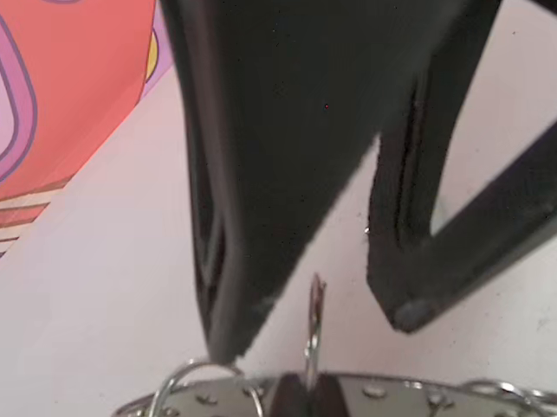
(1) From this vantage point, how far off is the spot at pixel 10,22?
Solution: 58.0 cm
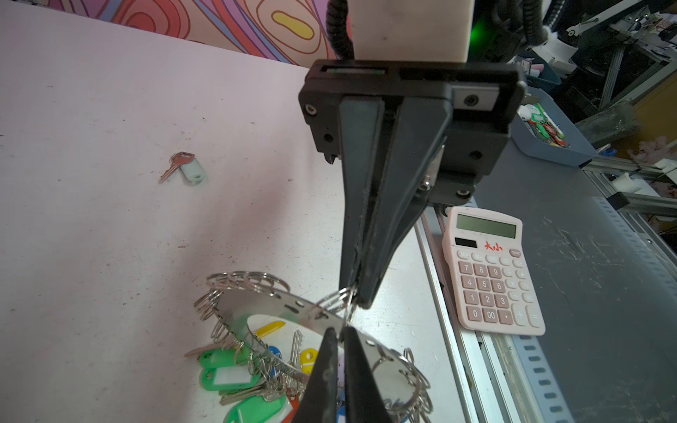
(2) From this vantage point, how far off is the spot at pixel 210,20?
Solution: 51.7 cm
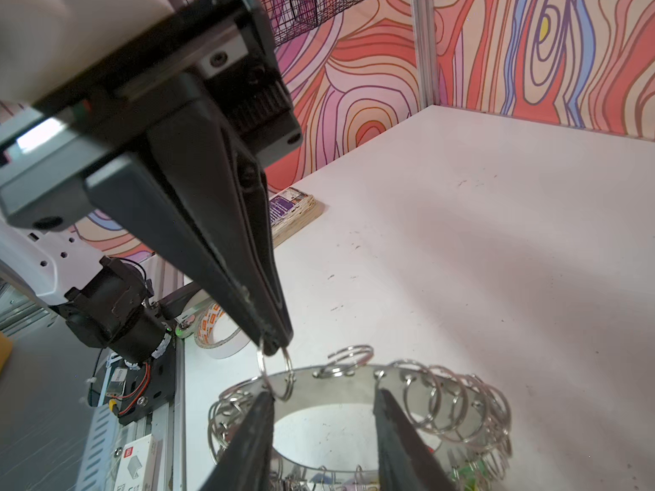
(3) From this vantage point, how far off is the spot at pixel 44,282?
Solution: 29.8 cm
